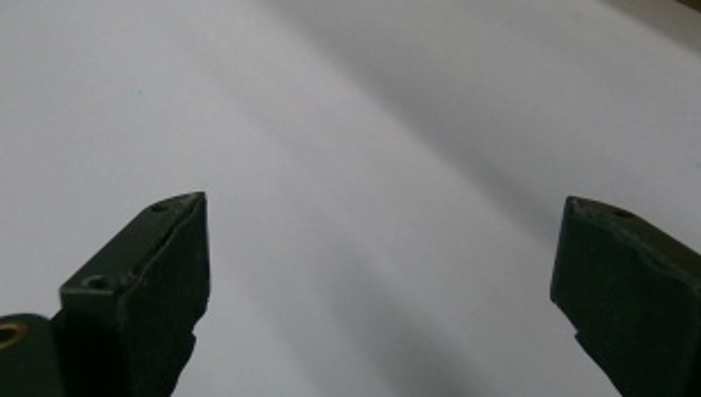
1. What depth would a depth sensor at the camera report for the surface at (616, 95) (cm)?
Looks like 18.3 cm.
2. For this image, determine the depth of the surface at (535, 93). Report lengths in cm.
The surface at (535, 93) sits about 18.9 cm away.
3. Depth reading at the surface at (118, 75) (cm)?
Estimated at 22.7 cm.
4. Measure the straight-line distance from the surface at (535, 93) to the surface at (616, 95). Report lengths in cm.
Looks like 2.8 cm.
